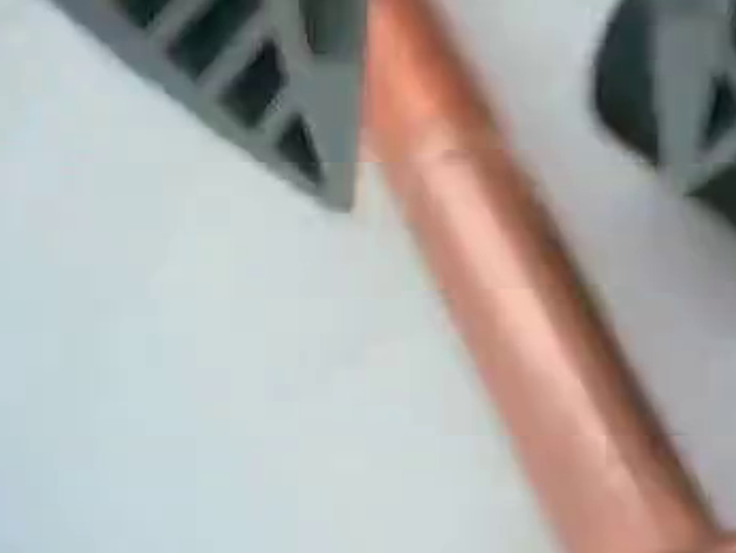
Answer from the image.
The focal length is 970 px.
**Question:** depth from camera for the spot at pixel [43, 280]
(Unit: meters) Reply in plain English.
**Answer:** Seen from the camera, the spot at pixel [43, 280] lies at a depth of 0.143 m.

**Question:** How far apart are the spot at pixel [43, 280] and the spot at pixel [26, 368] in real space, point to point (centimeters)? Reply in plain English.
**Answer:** The 3D distance between the spot at pixel [43, 280] and the spot at pixel [26, 368] comes to 1.4 cm.

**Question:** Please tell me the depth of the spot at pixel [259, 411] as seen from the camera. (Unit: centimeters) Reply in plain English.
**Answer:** Relative to the camera, the spot at pixel [259, 411] sits at a depth of 15.1 cm.

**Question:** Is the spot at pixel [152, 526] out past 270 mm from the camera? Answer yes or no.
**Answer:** No

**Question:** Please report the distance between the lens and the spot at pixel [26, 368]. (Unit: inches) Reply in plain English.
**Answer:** From the lens, the spot at pixel [26, 368] is about 5.7 in away.

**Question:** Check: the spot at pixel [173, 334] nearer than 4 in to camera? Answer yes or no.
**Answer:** No

